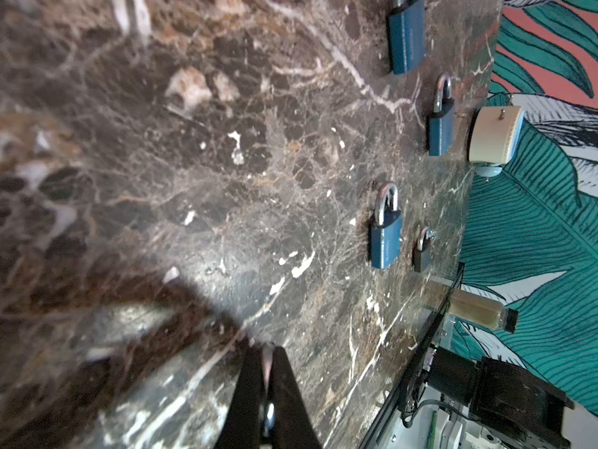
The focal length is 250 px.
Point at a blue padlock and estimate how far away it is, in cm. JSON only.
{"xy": [385, 229], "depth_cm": 19.0}
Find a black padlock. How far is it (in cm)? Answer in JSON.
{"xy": [422, 250], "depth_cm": 29.3}
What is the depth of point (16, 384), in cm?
6.5
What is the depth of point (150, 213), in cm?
8.1
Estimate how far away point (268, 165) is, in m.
0.11
